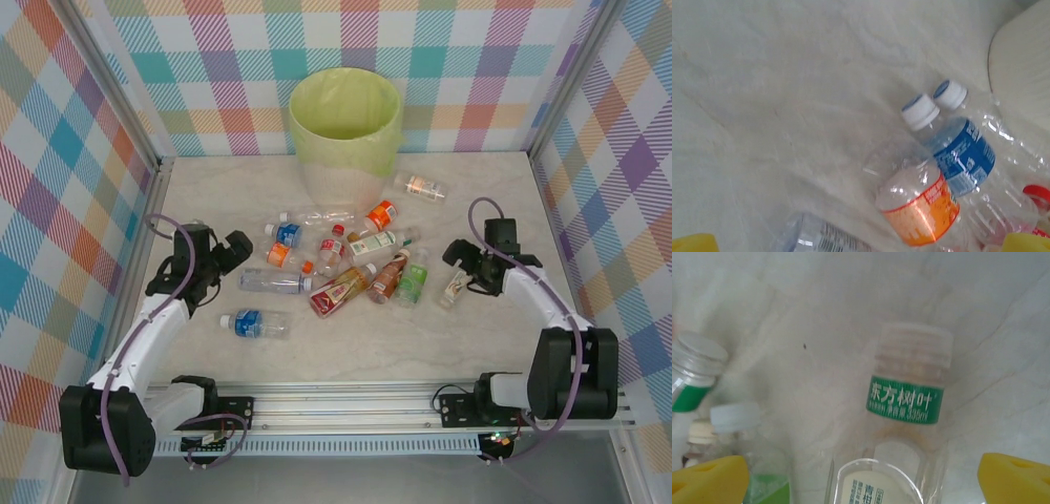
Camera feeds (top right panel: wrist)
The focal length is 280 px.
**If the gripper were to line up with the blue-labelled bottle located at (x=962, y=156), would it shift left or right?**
right

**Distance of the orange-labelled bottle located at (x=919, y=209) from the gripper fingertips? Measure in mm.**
approx. 132 mm

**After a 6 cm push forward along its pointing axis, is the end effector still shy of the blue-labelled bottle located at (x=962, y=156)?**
yes

